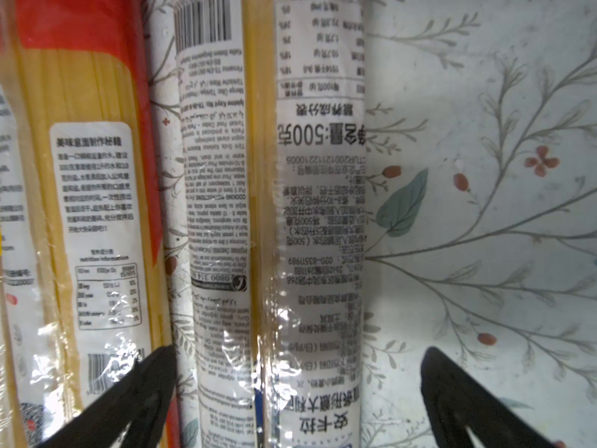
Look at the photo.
line length the blue-ended bag at (282, 194) to point (193, 225) - 4 cm
estimated depth of point (529, 186) - 11 cm
viewer distance to the blue-ended bag at (282, 194) - 10 cm
depth of point (193, 225) - 11 cm
point (546, 110) range from camera - 11 cm
point (421, 94) depth - 11 cm
